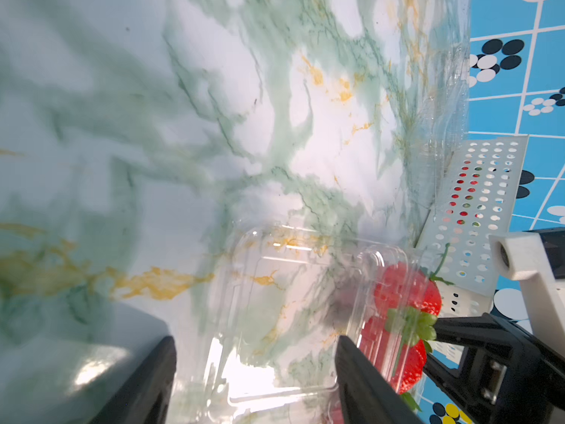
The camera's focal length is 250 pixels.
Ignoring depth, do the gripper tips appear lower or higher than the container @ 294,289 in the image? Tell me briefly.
In the image, the gripper tips appear lower than the container @ 294,289.
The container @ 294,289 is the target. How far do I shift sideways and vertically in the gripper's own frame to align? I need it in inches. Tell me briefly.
Move 1.1 inches to the right and 0.9 inches down.
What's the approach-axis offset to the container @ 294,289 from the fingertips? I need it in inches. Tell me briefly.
2.1 inches ahead.
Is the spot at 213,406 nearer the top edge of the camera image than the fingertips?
No.
